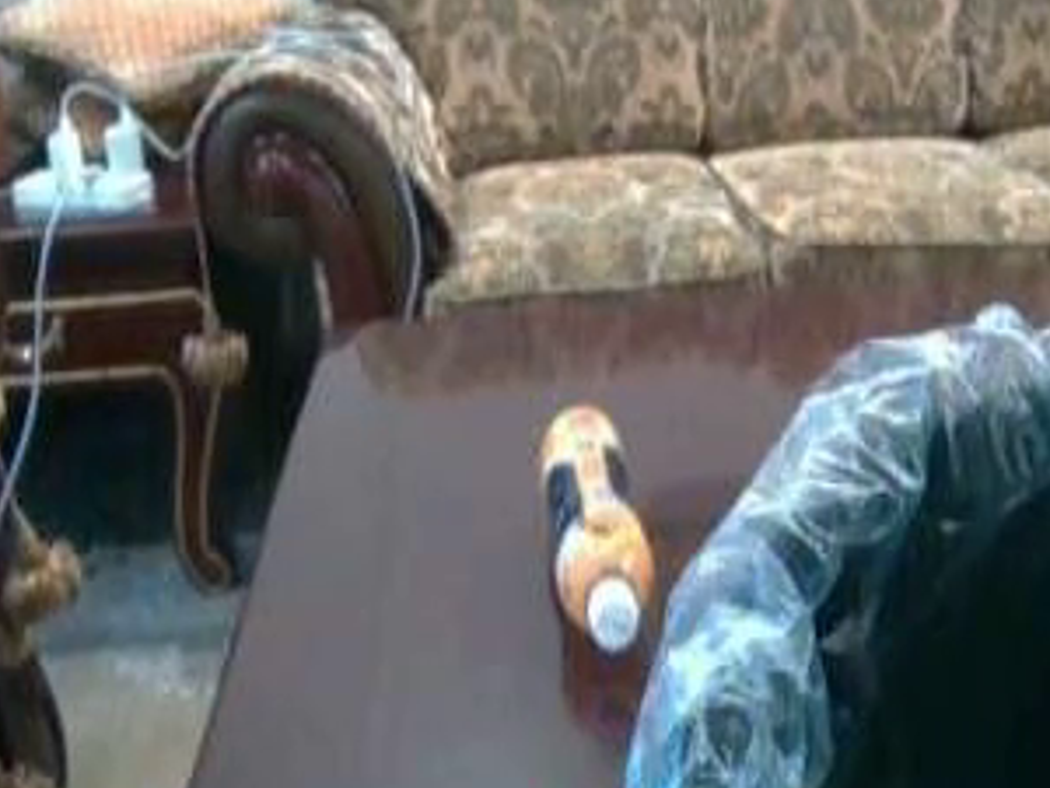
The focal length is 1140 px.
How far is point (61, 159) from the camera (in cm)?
176.7
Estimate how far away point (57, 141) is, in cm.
176.3
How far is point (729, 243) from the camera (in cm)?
177.4
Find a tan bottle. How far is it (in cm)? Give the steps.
Pixel: (603, 558)
Opposite edges: (551, 536), (638, 525)
Span in pixels = √((638 - 551)² + (536 - 525)²) = 88 px
Physical span ≈ 6.0 cm
Distance = focal length × physical span / span in pixels = 1140 × 6.0 / 88 = 77.7 cm
